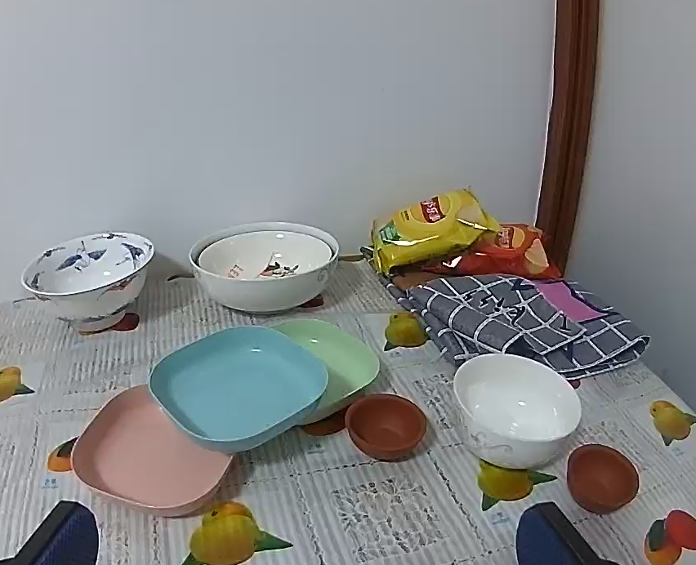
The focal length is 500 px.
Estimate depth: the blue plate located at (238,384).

Approximately 0.448 metres.

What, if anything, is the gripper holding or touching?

The gripper does not appear to be holding anything.

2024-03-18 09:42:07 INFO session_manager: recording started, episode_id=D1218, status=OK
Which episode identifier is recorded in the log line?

D1218

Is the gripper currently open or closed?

The gripper is open.

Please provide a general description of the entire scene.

A table covered with a fruit-patterned cloth stands against a pale wall and holds several white bowls, two small brown bowls, and pink, blue and green plates. Towards the back right, a yellow packet and a red packet of snacks lie beside a folded dark grey cloth with a white grid pattern. The dark tips of a gripper are visible at the lower edge of the view.

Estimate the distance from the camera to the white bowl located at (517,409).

Approximately 0.461 metres.

